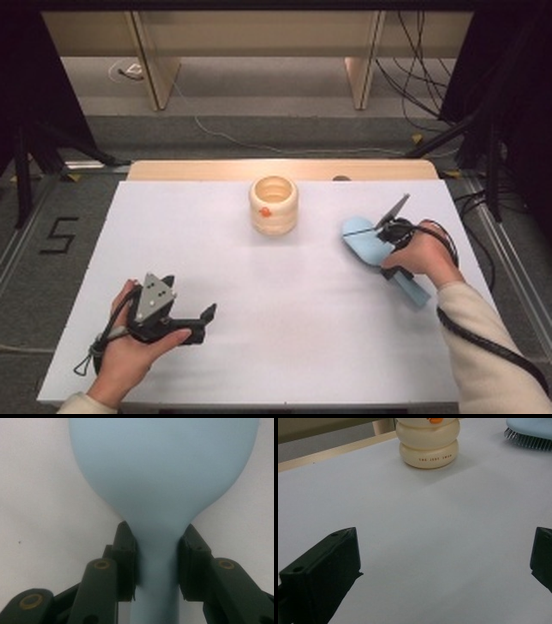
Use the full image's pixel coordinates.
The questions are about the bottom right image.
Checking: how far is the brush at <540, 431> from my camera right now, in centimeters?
Close to 30.6 cm.
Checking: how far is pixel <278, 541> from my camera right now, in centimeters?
Close to 23.0 cm.
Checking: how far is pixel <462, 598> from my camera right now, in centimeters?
Close to 15.7 cm.
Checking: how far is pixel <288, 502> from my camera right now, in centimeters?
Close to 28.2 cm.
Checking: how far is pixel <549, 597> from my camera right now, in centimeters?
Close to 14.9 cm.
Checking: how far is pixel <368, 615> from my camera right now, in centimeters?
Close to 15.8 cm.
